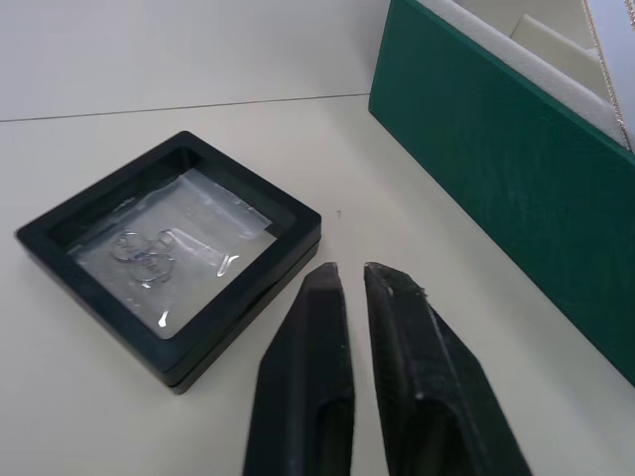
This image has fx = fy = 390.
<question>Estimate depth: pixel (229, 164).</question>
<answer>14.3 cm.</answer>
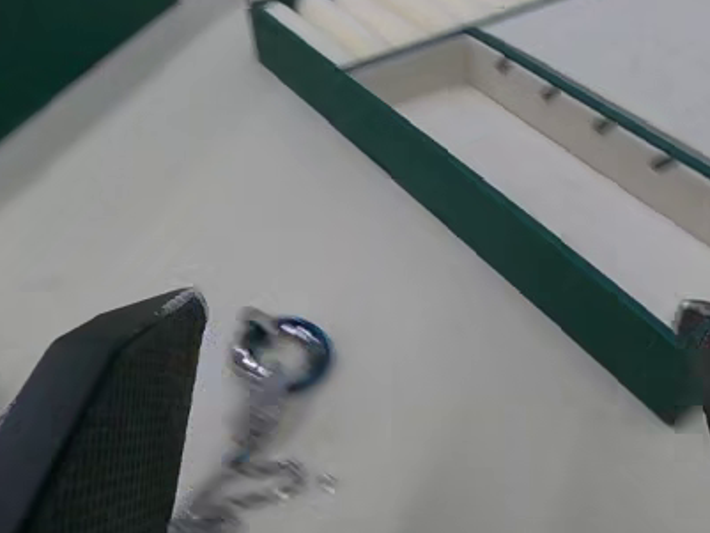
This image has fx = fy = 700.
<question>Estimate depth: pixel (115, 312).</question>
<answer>8.6 cm.</answer>
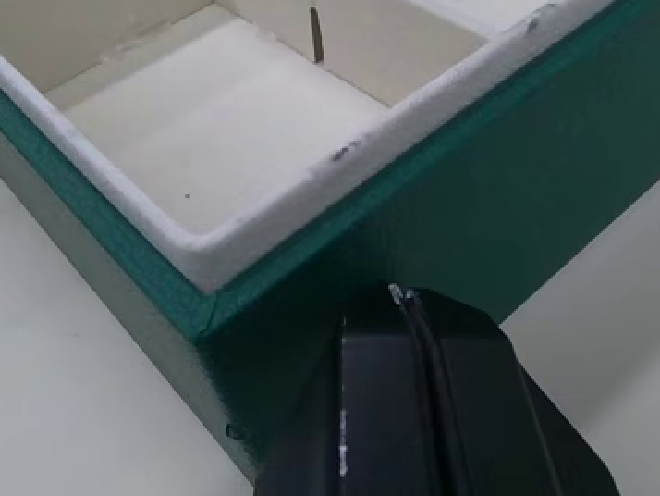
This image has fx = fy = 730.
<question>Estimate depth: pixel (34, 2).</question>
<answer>18.0 cm.</answer>
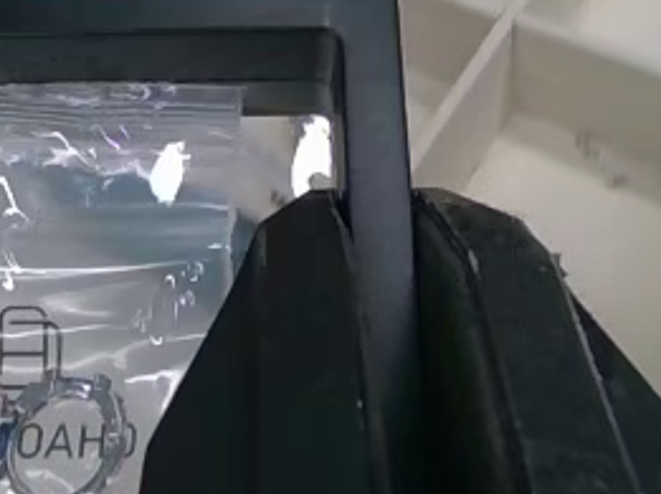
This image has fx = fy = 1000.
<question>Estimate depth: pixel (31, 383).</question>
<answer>10.0 cm.</answer>
